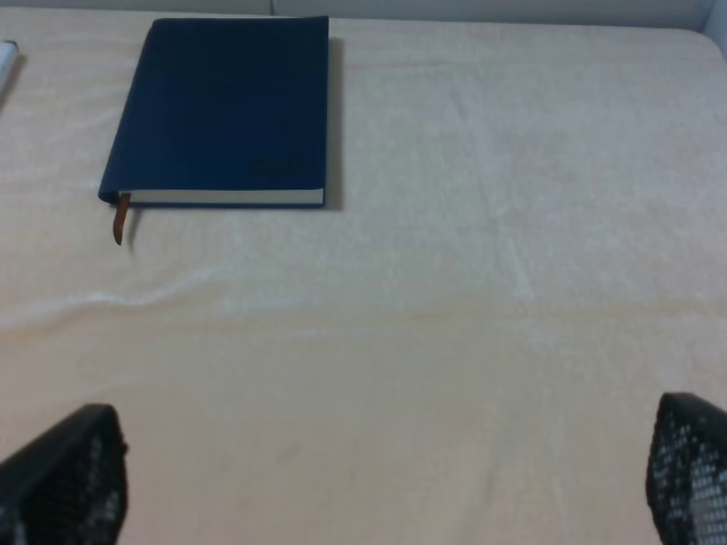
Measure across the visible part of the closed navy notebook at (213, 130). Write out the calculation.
Real span: about 15.6 cm
Edge pixels: (117, 132), (327, 129)
Span in the image = sqrt((327 - 117)^2 + (132 - 129)^2) = 210 px
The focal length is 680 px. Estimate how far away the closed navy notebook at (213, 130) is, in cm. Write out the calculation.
Distance from the camera = focal length * real span / span in the image = 680 * 15.6 / 210 = 50.5 cm
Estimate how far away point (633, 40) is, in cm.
63.5
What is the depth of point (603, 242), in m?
0.48
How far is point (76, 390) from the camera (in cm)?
40.1
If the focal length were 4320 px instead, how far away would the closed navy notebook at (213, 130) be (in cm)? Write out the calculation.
Distance from the camera = focal length * real span / span in the image = 4320 * 15.6 / 210 = 320.9 cm
